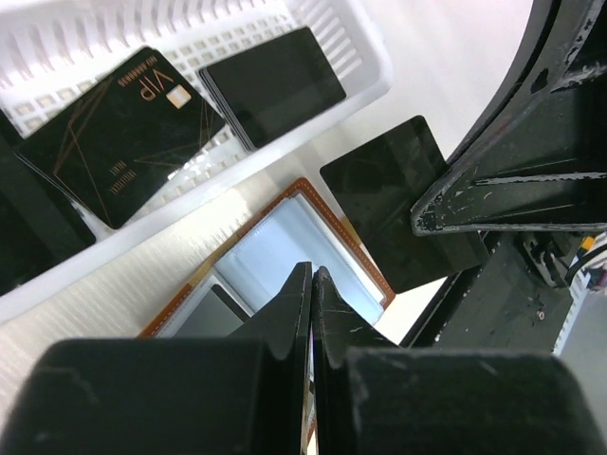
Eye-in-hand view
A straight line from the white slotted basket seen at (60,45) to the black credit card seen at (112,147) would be 5.2 cm long.
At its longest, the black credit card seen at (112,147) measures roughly 8.5 cm.
